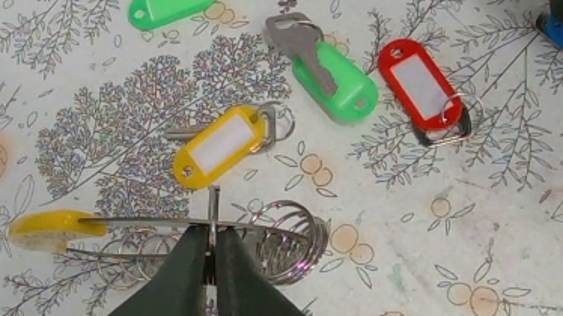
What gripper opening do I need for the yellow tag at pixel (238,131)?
~21 mm.
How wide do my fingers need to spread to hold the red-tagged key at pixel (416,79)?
~22 mm.
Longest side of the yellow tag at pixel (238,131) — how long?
~48 mm.
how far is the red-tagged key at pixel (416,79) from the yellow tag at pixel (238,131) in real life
~83 mm.
